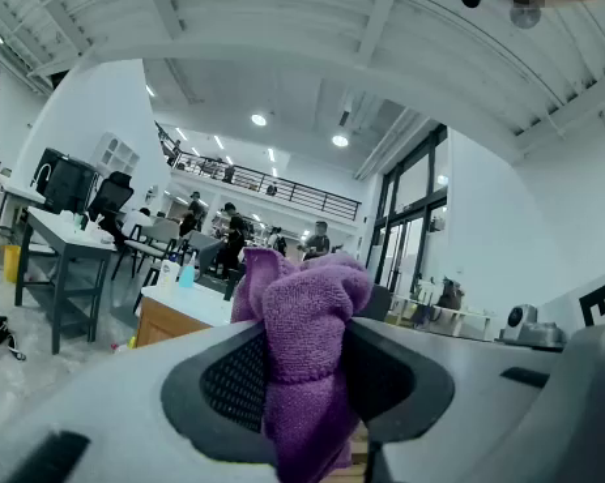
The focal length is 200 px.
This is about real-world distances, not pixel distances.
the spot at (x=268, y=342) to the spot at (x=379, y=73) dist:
179.8 centimeters
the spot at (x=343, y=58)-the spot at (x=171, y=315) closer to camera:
the spot at (x=171, y=315)
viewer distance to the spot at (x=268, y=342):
9.3 centimeters
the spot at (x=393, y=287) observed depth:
388.8 centimeters
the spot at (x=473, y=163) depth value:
205.7 centimeters
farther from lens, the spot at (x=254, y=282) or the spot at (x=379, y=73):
the spot at (x=379, y=73)
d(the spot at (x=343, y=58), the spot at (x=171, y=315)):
195.5 centimeters
